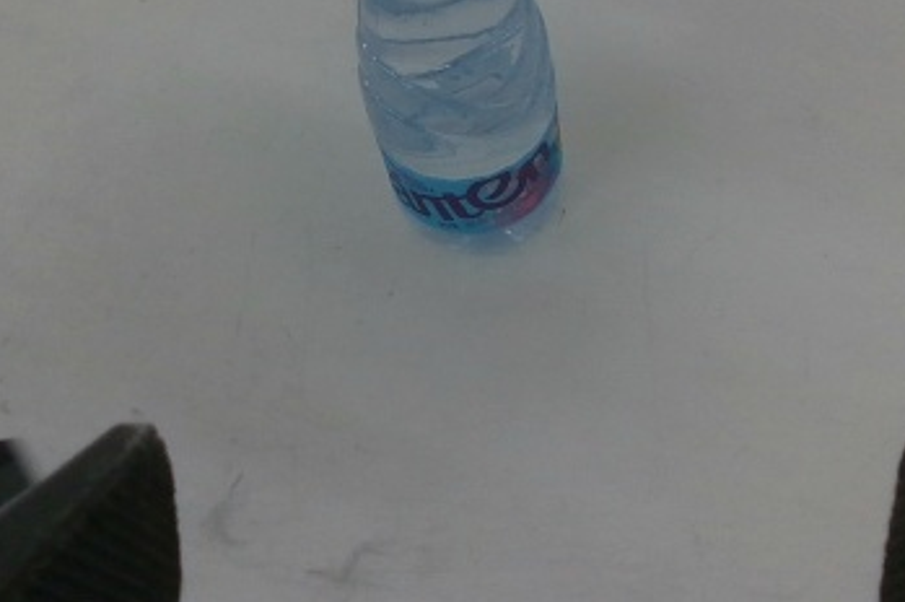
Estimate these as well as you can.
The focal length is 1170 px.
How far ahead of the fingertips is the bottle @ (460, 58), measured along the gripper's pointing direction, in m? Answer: 0.244 meters
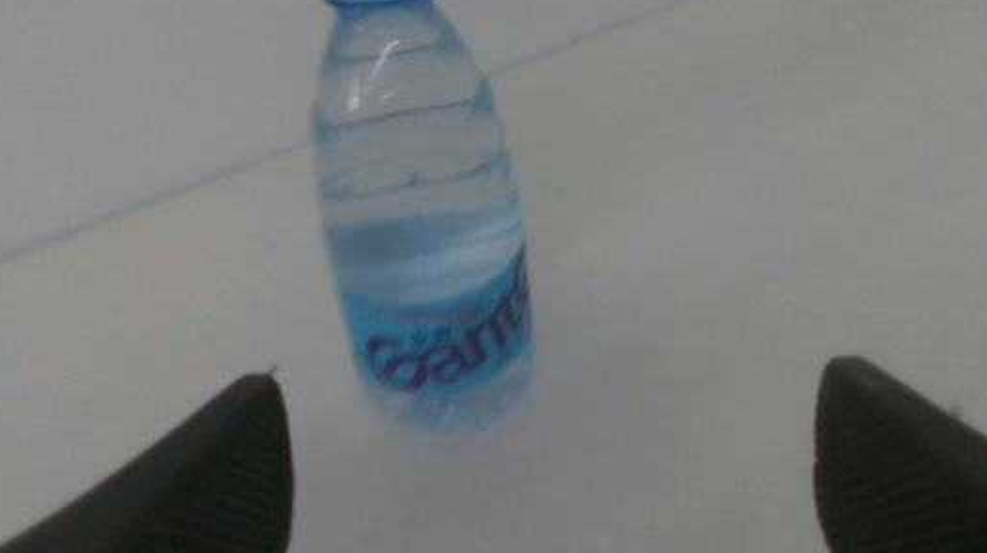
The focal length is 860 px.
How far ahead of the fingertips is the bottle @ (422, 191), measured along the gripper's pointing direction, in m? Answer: 0.141 meters
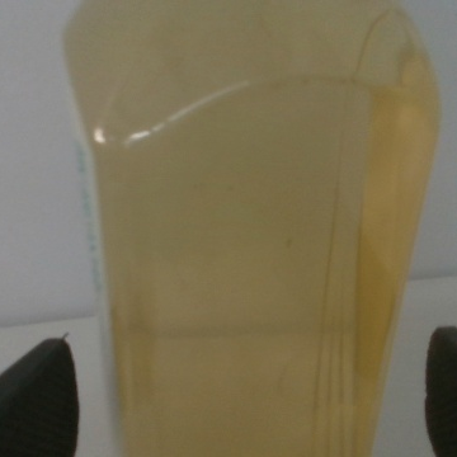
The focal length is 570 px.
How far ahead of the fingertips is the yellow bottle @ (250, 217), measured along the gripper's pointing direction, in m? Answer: 0.134 meters
